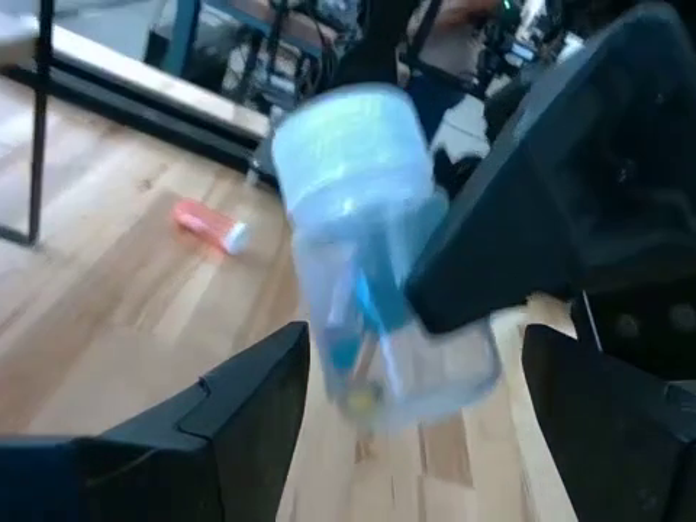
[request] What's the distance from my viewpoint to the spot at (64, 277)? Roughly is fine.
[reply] 0.33 metres
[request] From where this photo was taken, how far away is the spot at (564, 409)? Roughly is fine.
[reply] 0.08 metres
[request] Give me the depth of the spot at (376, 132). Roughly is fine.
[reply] 0.10 metres
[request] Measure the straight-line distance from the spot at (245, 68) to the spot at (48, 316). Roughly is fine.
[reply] 2.37 metres
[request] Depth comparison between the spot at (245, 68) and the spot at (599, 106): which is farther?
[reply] The spot at (245, 68)
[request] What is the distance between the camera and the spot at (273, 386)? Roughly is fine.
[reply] 0.08 metres
